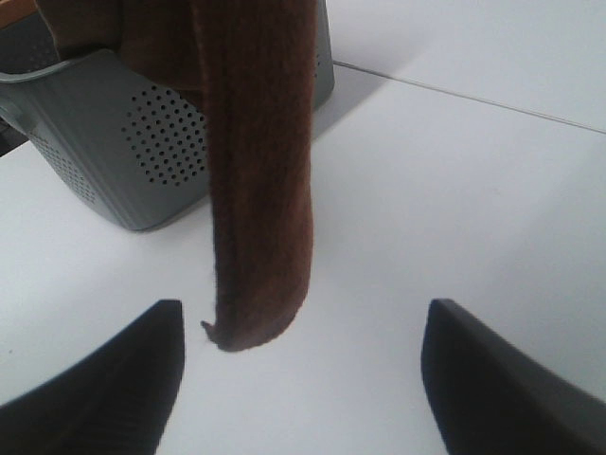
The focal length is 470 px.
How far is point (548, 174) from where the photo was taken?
397 mm

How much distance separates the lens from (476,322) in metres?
0.105

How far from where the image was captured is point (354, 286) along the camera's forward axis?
361 millimetres

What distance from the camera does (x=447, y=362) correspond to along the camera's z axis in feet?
0.343

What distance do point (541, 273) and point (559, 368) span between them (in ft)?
0.227

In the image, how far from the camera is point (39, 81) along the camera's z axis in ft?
1.057

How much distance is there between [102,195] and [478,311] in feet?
1.029

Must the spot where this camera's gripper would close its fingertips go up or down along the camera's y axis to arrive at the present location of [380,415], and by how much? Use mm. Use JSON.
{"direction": "down", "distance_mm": 97}

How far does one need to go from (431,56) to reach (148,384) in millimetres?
506

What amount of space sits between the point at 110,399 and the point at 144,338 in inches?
0.68

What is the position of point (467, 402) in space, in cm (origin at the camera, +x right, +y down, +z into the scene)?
(3.3, 3.8, 9.5)

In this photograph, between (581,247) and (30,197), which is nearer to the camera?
(581,247)

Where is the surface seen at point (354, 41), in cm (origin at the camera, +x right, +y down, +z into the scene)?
(6.2, -20.4, 57.0)

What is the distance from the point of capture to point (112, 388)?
7.9 centimetres

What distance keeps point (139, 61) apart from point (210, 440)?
0.837 ft

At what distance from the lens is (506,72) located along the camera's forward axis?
1.600 ft

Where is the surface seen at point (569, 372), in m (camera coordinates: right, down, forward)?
(0.166, 0.100, 0.299)

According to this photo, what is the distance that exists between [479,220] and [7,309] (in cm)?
40.0

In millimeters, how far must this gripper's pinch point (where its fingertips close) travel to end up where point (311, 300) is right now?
242

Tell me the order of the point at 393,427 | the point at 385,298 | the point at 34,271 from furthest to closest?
1. the point at 34,271
2. the point at 385,298
3. the point at 393,427

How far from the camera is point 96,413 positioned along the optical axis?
72 mm

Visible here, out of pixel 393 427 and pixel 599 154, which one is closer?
pixel 393 427

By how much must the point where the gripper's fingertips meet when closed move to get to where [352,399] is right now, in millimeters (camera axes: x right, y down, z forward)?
(32, 91, 189)

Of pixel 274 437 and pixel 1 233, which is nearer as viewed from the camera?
pixel 274 437

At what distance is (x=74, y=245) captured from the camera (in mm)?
438

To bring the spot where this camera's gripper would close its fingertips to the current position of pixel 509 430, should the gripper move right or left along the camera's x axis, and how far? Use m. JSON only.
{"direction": "right", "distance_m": 0.033}

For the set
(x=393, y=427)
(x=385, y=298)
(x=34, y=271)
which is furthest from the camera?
(x=34, y=271)
